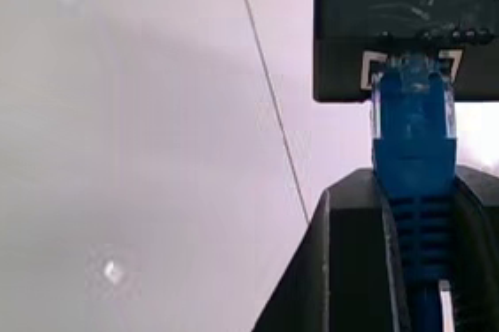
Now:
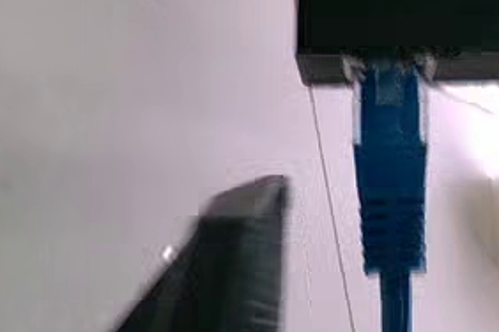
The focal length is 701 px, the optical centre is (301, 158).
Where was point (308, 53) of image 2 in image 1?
moved
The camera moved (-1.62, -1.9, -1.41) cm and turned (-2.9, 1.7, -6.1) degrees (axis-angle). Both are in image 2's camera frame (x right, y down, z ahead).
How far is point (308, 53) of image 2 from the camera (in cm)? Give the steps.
Same point in image 1: it moved, so can't triangulate
Depth ≈ 10.6 cm
